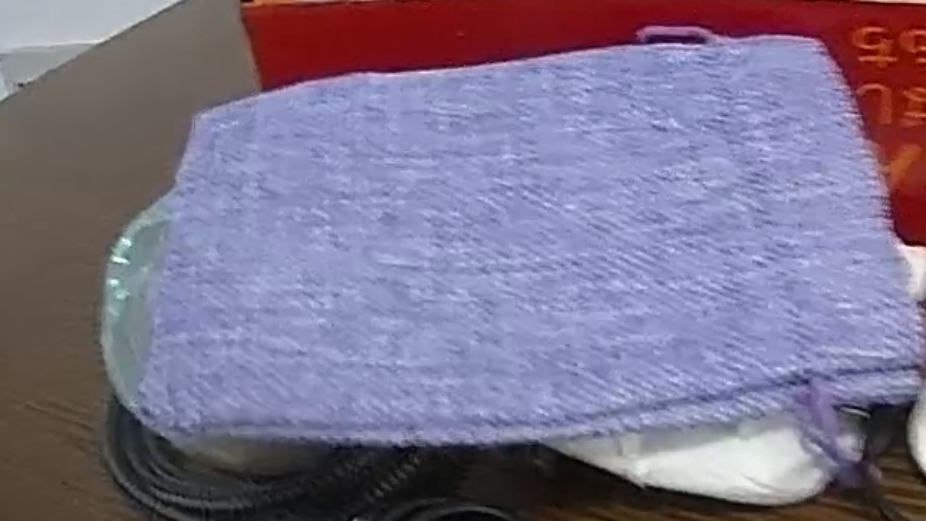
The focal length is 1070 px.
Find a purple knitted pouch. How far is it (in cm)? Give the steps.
Pixel: (649, 234)
Edge pixels: (157, 284), (888, 213)
Size in pixels = sqrt((888 - 157)**2 + (284 - 213)**2) = 734 px
True size ~ 14.1 cm
Depth = focal length * true size / size in pixels = 1070 * 14.1 / 734 = 20.6 cm
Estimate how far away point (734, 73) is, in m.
0.219
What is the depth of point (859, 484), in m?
0.192
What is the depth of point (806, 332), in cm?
18.8
